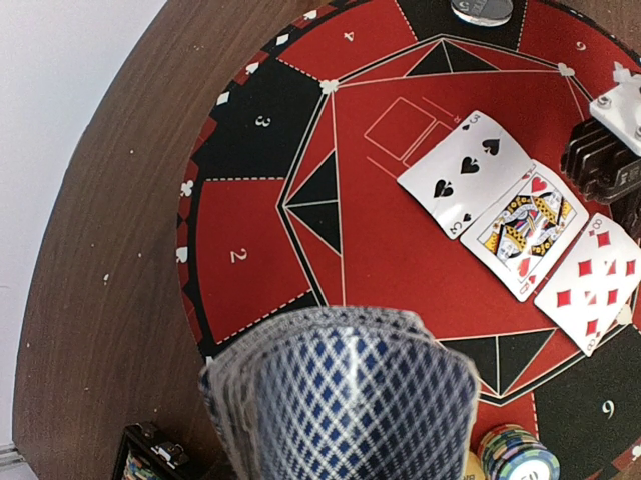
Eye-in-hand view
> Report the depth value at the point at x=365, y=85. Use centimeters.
25.3 centimeters
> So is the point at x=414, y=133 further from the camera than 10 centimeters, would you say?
yes
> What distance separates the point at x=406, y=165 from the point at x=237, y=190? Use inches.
5.2 inches
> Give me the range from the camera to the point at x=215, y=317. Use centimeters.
24.7 centimeters
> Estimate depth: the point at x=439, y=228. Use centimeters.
21.8 centimeters
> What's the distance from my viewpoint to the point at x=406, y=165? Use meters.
0.232 meters
